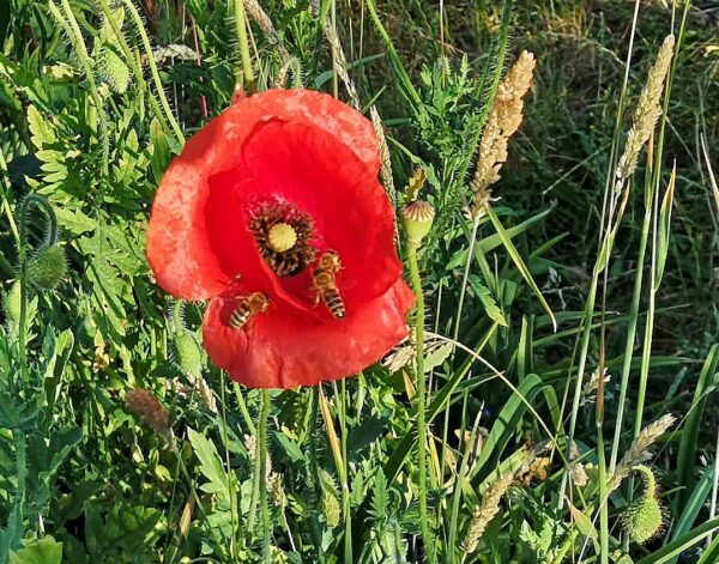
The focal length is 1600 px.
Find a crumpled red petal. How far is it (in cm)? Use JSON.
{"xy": [219, 155], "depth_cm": 34.3}
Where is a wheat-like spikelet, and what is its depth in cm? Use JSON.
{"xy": [501, 128], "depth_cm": 37.7}
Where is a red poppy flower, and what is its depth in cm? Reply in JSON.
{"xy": [282, 241], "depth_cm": 35.1}
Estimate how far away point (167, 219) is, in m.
0.345
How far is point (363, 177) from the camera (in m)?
0.343
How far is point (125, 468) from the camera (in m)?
0.492
